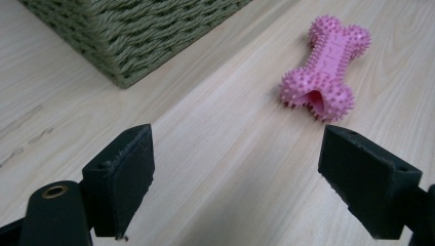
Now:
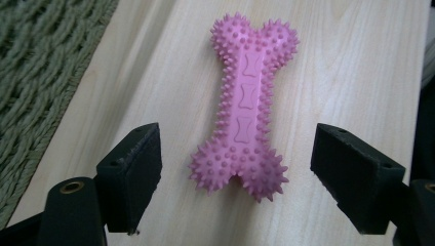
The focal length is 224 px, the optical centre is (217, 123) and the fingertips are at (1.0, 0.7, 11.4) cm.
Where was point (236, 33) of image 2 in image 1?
[331, 23]
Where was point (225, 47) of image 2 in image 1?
[321, 29]
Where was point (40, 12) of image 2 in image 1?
out of view
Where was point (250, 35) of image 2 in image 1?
[340, 27]
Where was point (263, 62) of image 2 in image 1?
[346, 41]
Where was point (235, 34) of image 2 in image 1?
[330, 23]
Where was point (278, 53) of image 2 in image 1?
[357, 41]
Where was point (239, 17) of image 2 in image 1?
[334, 18]
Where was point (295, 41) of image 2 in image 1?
[369, 40]
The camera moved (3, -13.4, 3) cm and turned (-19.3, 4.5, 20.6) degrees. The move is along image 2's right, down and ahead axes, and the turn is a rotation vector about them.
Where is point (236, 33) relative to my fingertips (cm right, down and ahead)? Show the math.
In image 1: (331, 23)
Lens distortion: small
Corrected for the turn = (331, 23) rotated by (19.3, -4.5, -20.6) degrees = (271, -125)
Disparity in y = -125 − 33 = -158 px
Pixels from centre = -125 − 123 = -248 px
Depth = (focal length × move down − pixels from centre × move ahead) / disparity = (224 × (-13.4) − (-248) × 3) / (-158) = (-3001.6 − (-744)) / (-158) = -2257.6 / (-158) = 14.3 cm
Right of the camera = (x − centre x) × depth / focal length = (236 − 217) × 14.3 / 224 = 1.2 cm
Down from the camera = (y − centre y) × depth / focal length = (33 − 123) × 14.3 / 224 = -5.7 cm
Offset = (right, down, depth) − fingertips = (1.2, -5.7, 14.3) − (1.0, 0.7, 11.4) = (0.2, -6.4, 2.9) cm
Between the fingers? no
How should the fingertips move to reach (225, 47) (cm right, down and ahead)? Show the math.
In image 1: (321, 29)
Lens distortion: small
Corrected for the turn = (321, 29) rotated by (19.3, -4.5, -20.6) degrees = (261, -111)
Disparity in y = -111 − 47 = -158 px
Pixels from centre = -111 − 123 = -234 px
Depth = (focal length × move down − pixels from centre × move ahead) / disparity = (224 × (-13.4) − (-234) × 3) / (-158) = (-3001.6 − (-702)) / (-158) = -2299.6 / (-158) = 14.6 cm
Right of the camera = (x − centre x) × depth / focal length = (225 − 217) × 14.6 / 224 = 0.5 cm
Down from the camera = (y − centre y) × depth / focal length = (47 − 123) × 14.6 / 224 = -5.0 cm
Offset = (right, down, depth) − fingertips = (0.5, -5.0, 14.6) − (1.0, 0.7, 11.4) = (-0.5, -5.7, 3.2) cm
Between the fingers? no
